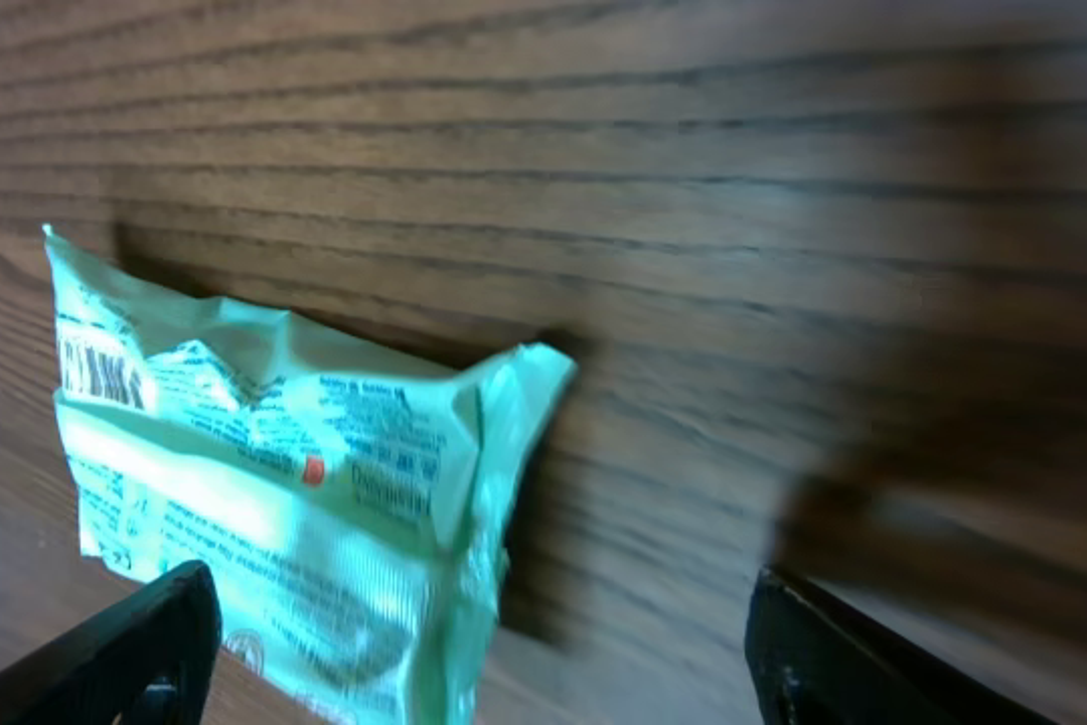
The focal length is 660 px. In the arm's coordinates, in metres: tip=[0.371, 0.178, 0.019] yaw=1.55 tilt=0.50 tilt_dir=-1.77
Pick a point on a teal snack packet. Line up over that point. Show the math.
Teal snack packet: pixel (294, 456)
Spot straight below the gripper: (555, 504)
Gap right in the image: about -0.040 m
Gap up in the image: about 0.010 m
Image right, in the arm's axes = (cos(yaw), sin(yaw)) = (cos(1.55), sin(1.55)) = (0.021, 1.000)
Image up, in the arm's axes = (-sin(yaw), cos(yaw)) = (-1.000, 0.021)
Move = gap right * image right + gap up * image up = -0.040 * (0.021, 1.000) + 0.010 * (-1.000, 0.021) = (-0.011, -0.040) m
Target = tip + move = (0.371, 0.178) + (-0.011, -0.040) = (0.360, 0.138) m
Distance to move = sqrt((-0.011)^2 + (-0.040)^2) = 0.041 m
Lined up to begin with (within 0.02 m)? 0.041 >= 0.02, so no
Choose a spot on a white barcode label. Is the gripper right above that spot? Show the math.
White barcode label: pixel (97, 371)
Spot straight below the gripper: (555, 504)
Gap right in the image: about -0.097 m
Gap up in the image: about 0.015 m
Image right, in the arm's axes = (cos(yaw), sin(yaw)) = (cos(1.55), sin(1.55)) = (0.021, 1.000)
Image up, in the arm's axes = (-sin(yaw), cos(yaw)) = (-1.000, 0.021)
Move = gap right * image right + gap up * image up = -0.097 * (0.021, 1.000) + 0.015 * (-1.000, 0.021) = (-0.017, -0.097) m
Target = tip + move = (0.371, 0.178) + (-0.017, -0.097) = (0.354, 0.081) m
Distance to move = sqrt((-0.017)^2 + (-0.097)^2) = 0.098 m
Lined up (within 0.02 m)? 0.098 >= 0.02, so no
